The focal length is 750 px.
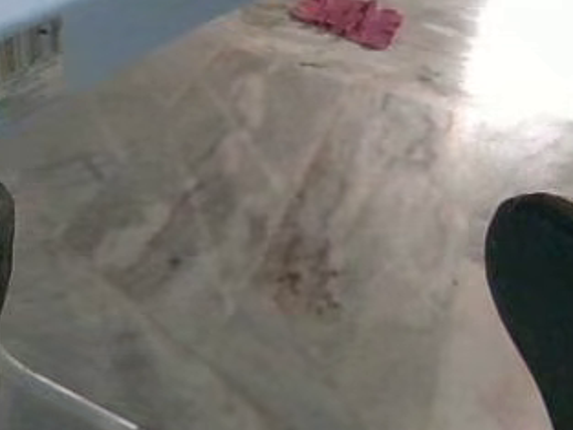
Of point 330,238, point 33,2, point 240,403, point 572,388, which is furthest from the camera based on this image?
point 330,238

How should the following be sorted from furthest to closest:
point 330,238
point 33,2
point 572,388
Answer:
point 330,238
point 33,2
point 572,388

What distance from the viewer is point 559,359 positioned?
0.09 m

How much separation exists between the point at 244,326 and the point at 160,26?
811 mm

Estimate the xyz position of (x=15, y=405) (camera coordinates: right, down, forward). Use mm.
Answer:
(-341, 240, 922)

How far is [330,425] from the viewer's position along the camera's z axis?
1002 millimetres

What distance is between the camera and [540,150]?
5.235 feet

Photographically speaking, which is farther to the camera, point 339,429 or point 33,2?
point 339,429

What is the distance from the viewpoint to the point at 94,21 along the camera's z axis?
0.919ft

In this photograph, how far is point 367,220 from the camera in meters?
1.32

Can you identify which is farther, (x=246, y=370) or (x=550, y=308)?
(x=246, y=370)

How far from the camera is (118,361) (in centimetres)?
100.1

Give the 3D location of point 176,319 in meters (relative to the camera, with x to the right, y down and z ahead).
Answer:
(-0.159, 0.150, 1.074)

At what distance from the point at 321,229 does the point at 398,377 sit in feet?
0.98

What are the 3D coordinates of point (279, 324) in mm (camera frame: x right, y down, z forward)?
(-13, 160, 1108)

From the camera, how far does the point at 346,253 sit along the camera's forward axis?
125.0 centimetres

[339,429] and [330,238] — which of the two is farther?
[330,238]

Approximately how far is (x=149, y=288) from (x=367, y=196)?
0.46 meters

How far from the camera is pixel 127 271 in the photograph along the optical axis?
3.671 ft

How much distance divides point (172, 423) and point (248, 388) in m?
0.12

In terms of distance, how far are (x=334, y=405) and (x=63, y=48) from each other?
0.83 meters

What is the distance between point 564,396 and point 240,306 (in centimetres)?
104.1

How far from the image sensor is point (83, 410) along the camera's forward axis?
0.88 meters
